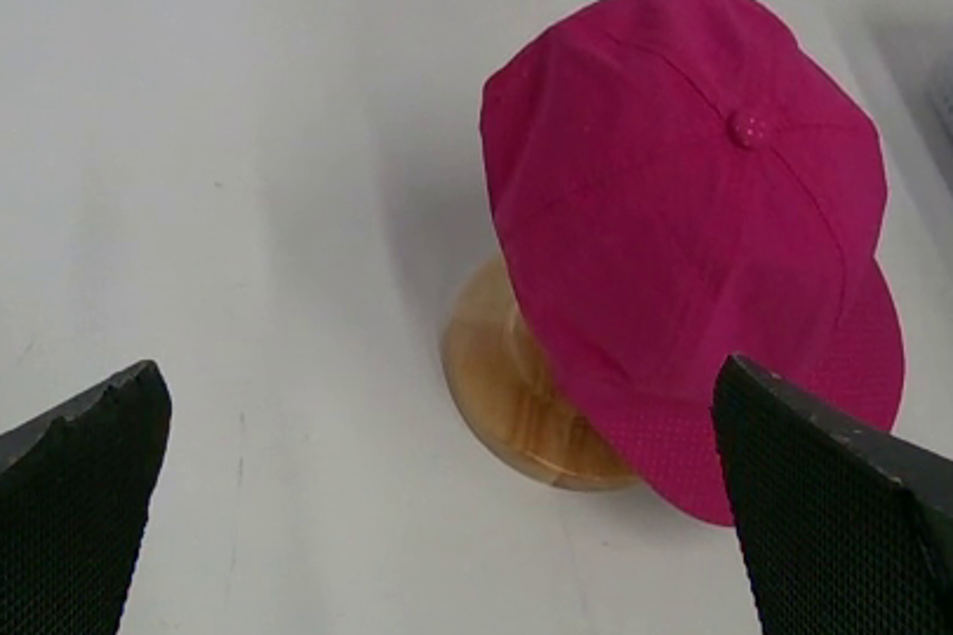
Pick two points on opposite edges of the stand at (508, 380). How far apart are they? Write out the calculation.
Actual size ≈ 12.4 cm
Edges: (457, 297), (575, 489)
Size in the image = √((575 − 457)² + (489 − 297)²) = 225 px
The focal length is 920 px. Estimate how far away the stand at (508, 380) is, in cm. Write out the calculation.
Depth = focal length × actual size ÷ size in the image = 920 × 12.4 ÷ 225 = 50.7 cm
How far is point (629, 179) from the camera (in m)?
0.343
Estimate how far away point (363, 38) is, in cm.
63.8
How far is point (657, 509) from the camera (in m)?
0.500
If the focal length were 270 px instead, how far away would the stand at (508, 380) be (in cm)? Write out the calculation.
Depth = focal length × actual size ÷ size in the image = 270 × 12.4 ÷ 225 = 14.9 cm
